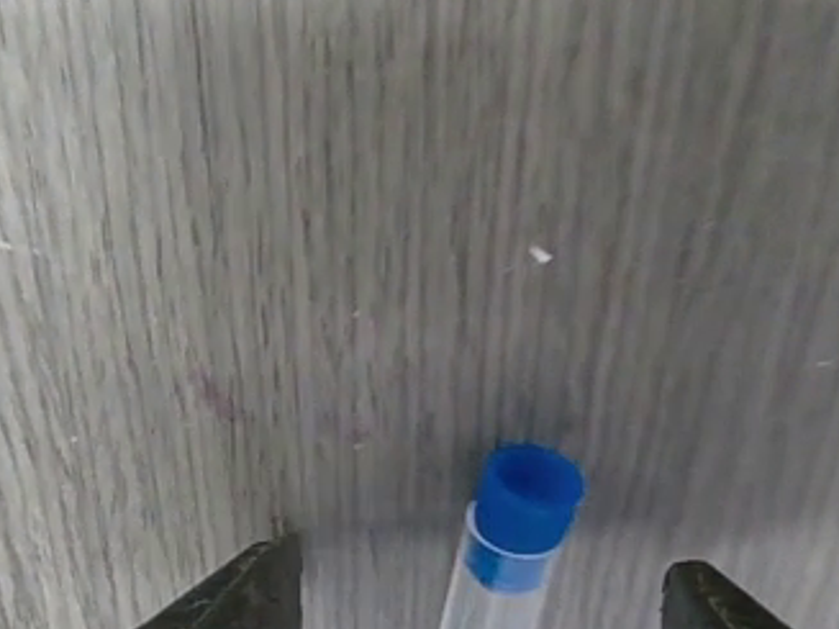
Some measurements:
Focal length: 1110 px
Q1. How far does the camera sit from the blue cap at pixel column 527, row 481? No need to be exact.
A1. about 14 cm

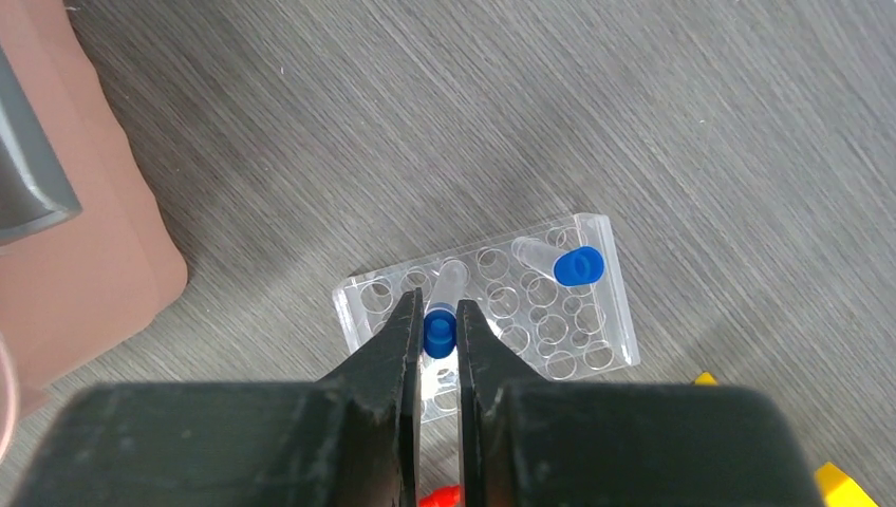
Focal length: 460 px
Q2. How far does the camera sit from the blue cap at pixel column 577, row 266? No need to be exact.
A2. about 16 cm

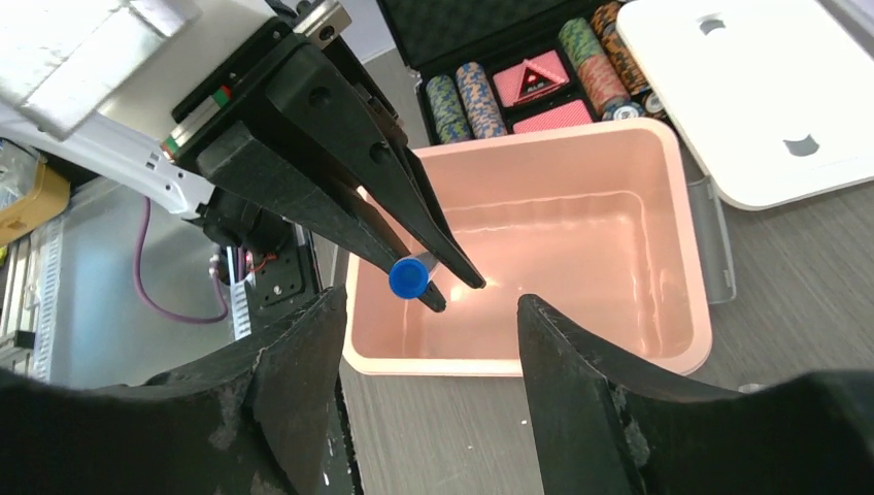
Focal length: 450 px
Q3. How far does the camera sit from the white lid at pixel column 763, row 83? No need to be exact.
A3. about 48 cm

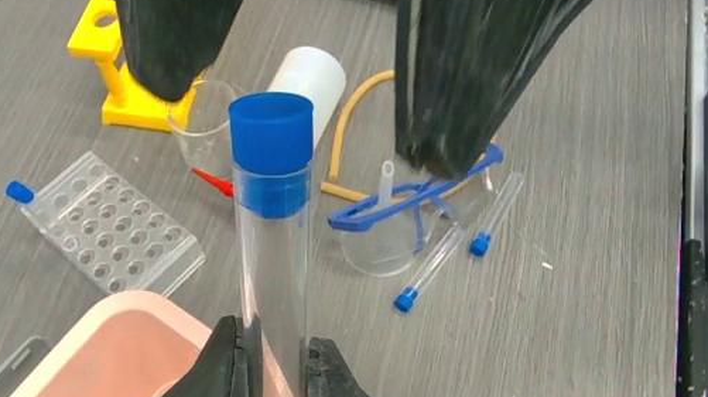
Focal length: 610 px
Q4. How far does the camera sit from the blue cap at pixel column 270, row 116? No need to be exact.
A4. about 9 cm

